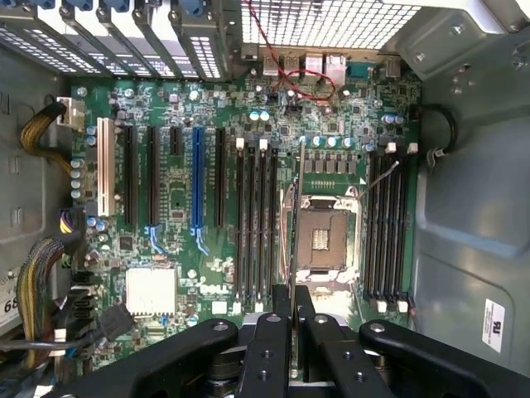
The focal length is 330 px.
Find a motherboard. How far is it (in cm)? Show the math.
Pixel: (188, 173)
Edges: (86, 223), (414, 203)
Size in pixels = sqrt((414 - 86)^2 + (223 - 203)^2) = 329 px
True size ≈ 30.6 cm
Depth = focal length * true size / size in pixels = 330 * 30.6 / 329 = 30.7 cm
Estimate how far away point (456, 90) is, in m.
0.252
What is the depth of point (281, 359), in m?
0.083
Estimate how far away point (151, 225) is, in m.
0.294
